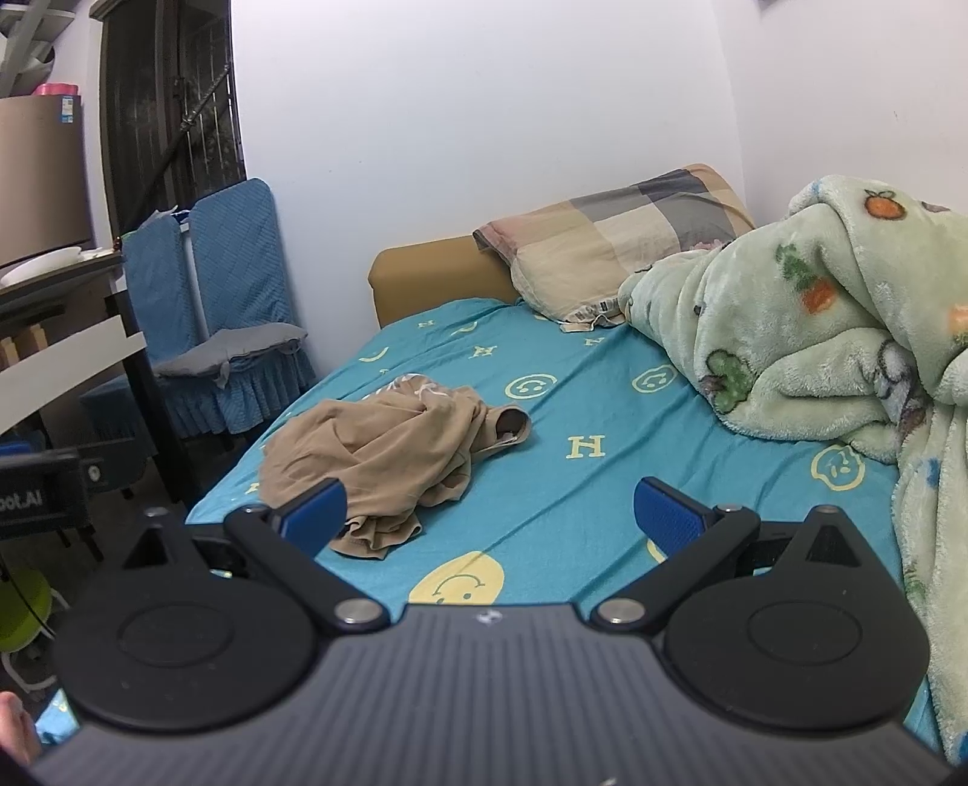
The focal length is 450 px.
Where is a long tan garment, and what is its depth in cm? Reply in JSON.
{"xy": [401, 448], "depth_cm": 37.1}
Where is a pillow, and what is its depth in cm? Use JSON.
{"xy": [569, 255], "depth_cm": 93.1}
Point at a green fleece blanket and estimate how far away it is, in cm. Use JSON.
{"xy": [828, 323], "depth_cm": 35.6}
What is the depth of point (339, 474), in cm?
35.3
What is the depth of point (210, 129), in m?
1.236
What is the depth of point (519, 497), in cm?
39.4
